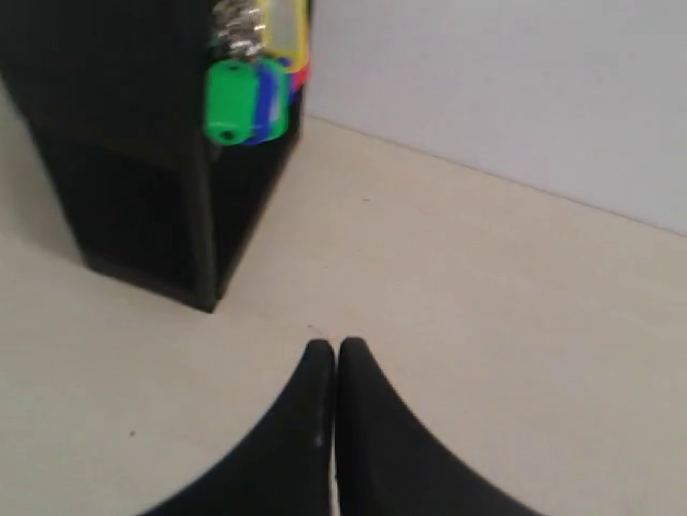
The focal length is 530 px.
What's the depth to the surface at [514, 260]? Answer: Approximately 499 mm
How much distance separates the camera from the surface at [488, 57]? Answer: Approximately 449 mm
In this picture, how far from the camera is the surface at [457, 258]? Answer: Approximately 489 mm
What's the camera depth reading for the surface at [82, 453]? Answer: Approximately 342 mm
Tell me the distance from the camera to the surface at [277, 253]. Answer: Approximately 460 mm
